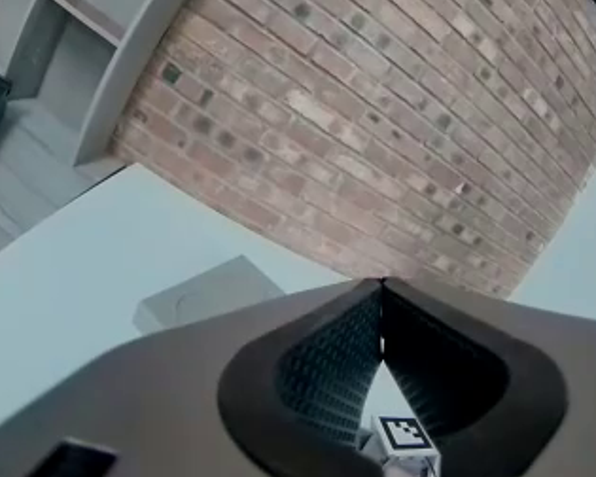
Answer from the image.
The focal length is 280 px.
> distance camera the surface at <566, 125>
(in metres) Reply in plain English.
Relative to the camera, the surface at <566, 125> sits at a depth of 0.60 metres.
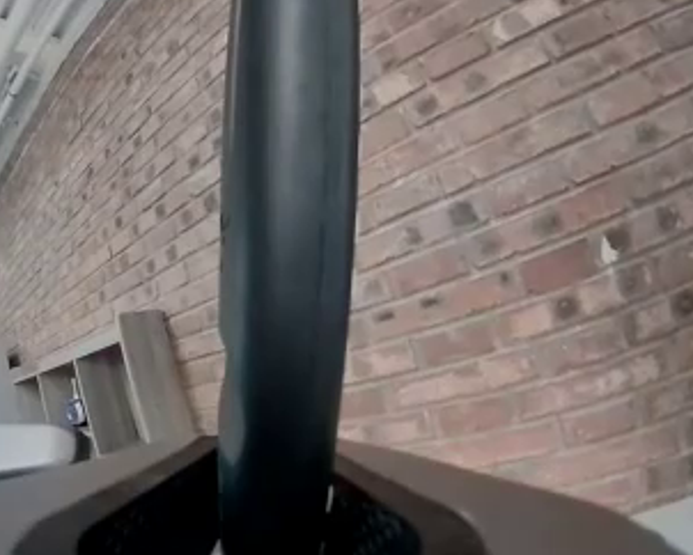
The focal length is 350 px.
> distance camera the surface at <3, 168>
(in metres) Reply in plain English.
Relative to the camera, the surface at <3, 168> sits at a depth of 1.30 metres.
